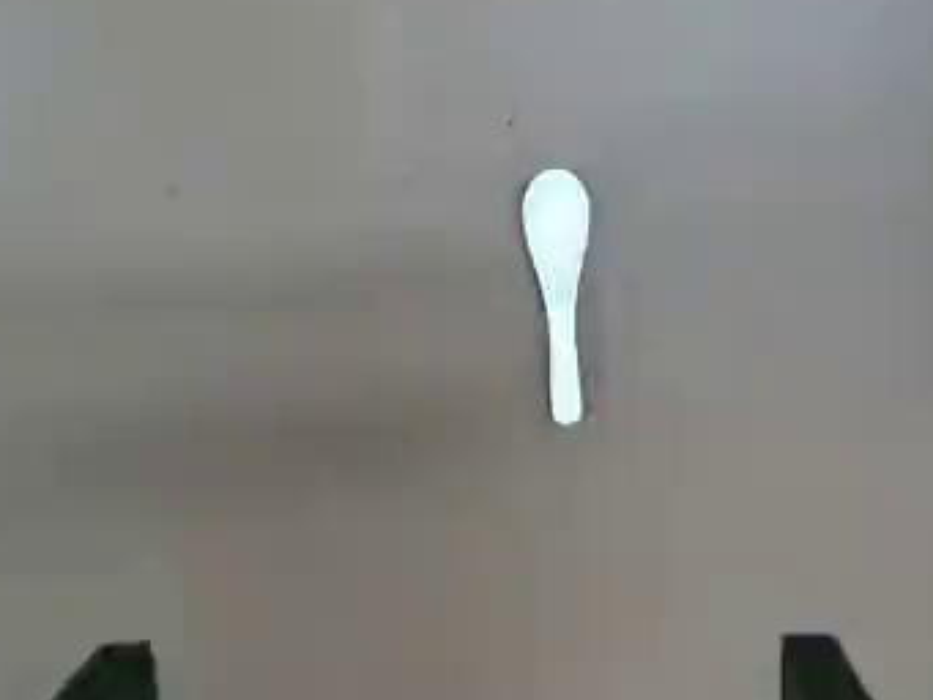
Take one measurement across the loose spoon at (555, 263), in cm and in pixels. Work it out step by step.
Physical span ≈ 14.5 cm
Endpoints: (555, 170), (555, 422)
Span in the image = 422 - 170 = 252 px
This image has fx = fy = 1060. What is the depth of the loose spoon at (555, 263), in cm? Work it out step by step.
Depth = focal length * physical span / span in the image = 1060 * 14.5 / 252 = 61.0 cm
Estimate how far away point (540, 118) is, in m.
0.59
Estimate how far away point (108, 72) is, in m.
0.59
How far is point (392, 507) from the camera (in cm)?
62.6
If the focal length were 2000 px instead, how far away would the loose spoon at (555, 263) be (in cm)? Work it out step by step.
Depth = focal length * physical span / span in the image = 2000 * 14.5 / 252 = 115.1 cm
